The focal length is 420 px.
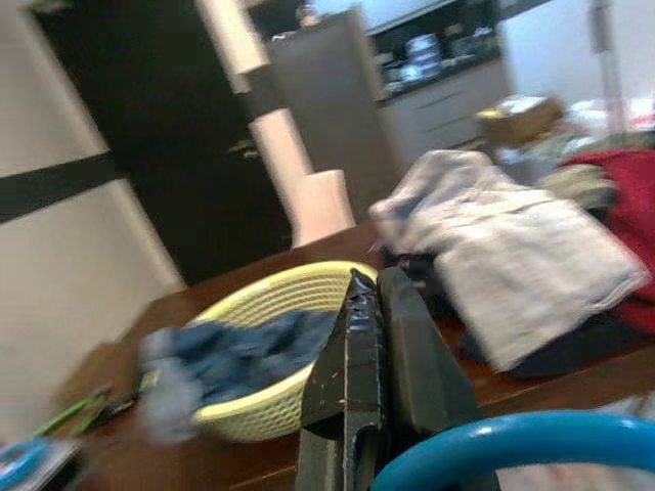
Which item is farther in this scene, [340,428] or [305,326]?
[305,326]

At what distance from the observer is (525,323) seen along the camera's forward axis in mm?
357

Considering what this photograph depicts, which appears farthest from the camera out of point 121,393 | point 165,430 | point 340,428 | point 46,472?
point 121,393

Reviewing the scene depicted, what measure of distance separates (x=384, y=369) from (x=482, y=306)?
345 mm

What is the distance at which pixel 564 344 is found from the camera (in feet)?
1.17

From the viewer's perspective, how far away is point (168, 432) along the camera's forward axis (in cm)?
34.9

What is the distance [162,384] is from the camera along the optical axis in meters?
0.39

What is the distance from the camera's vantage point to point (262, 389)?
0.44 meters

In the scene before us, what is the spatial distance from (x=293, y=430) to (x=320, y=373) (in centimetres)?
35.6

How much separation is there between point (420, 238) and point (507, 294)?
0.496 feet

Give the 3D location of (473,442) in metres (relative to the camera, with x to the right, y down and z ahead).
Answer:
(0.023, 0.032, 0.065)

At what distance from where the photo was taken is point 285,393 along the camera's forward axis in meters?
0.35

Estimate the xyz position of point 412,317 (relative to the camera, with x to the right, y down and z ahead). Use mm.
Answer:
(16, 14, 78)

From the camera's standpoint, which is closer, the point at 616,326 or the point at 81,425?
the point at 616,326

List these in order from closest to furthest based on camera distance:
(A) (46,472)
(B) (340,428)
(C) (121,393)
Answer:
(B) (340,428) < (A) (46,472) < (C) (121,393)

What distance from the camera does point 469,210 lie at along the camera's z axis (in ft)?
1.48

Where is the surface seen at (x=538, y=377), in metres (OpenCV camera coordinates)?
(0.187, 0.119, 0.366)

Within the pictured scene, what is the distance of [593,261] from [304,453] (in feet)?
1.16

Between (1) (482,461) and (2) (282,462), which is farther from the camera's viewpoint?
(2) (282,462)

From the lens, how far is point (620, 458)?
67 millimetres

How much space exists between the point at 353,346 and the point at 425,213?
1.470 feet

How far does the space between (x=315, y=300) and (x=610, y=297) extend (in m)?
0.35

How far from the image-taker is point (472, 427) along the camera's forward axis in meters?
0.07
